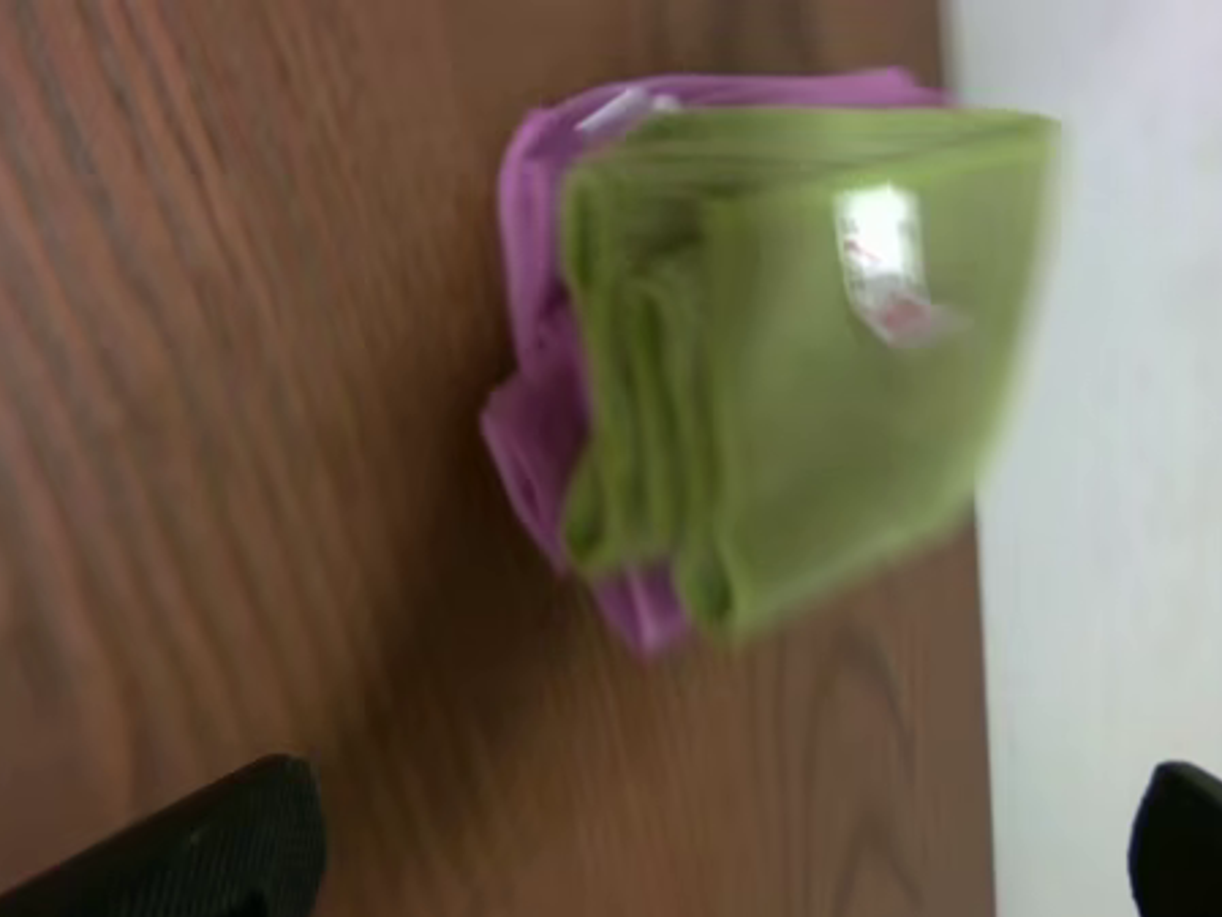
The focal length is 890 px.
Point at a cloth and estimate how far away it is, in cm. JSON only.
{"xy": [796, 423], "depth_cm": 21.6}
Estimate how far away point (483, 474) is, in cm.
26.5
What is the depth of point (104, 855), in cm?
6.9
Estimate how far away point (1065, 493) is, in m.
0.433
